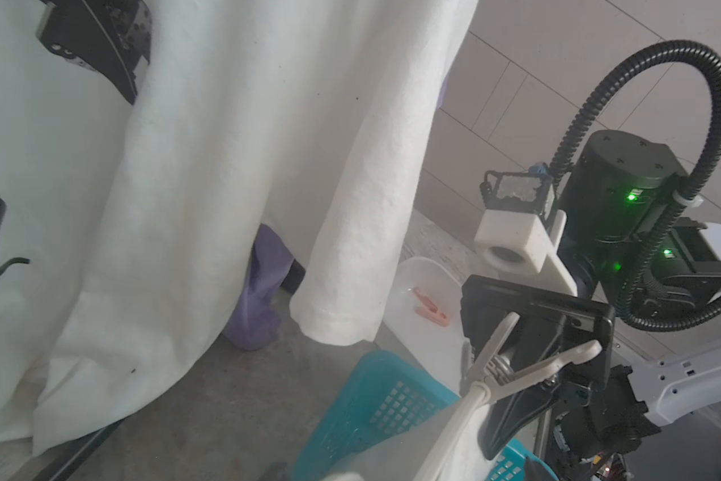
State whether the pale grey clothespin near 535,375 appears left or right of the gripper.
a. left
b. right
b
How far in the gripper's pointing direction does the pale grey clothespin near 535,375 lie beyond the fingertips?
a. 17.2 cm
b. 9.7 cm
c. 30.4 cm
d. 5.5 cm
b
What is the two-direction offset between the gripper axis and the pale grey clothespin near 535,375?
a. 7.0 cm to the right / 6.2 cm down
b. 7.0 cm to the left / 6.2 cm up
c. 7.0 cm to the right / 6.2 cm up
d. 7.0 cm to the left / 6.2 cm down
a
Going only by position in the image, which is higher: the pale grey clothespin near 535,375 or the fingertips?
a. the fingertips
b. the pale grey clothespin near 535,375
b
